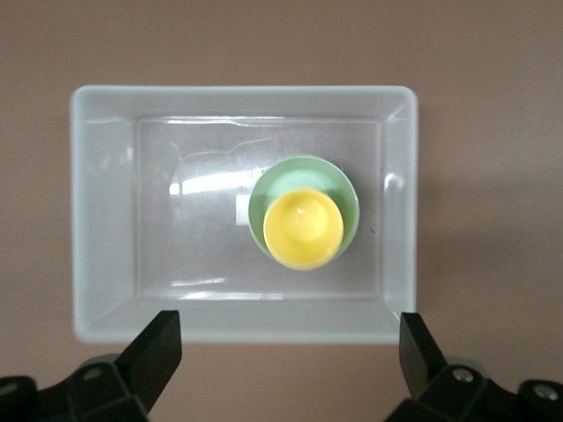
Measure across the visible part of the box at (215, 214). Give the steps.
True size: about 32.3 cm
Edges: (72, 214), (416, 214)
Size in the image = 416 - 72 = 344 px
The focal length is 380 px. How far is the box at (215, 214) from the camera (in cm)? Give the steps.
Depth = focal length * true size / size in the image = 380 * 32.3 / 344 = 35.7 cm
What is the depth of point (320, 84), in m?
0.446
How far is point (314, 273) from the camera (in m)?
0.453
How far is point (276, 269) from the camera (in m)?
0.452
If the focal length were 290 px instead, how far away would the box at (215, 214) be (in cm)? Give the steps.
Depth = focal length * true size / size in the image = 290 * 32.3 / 344 = 27.2 cm
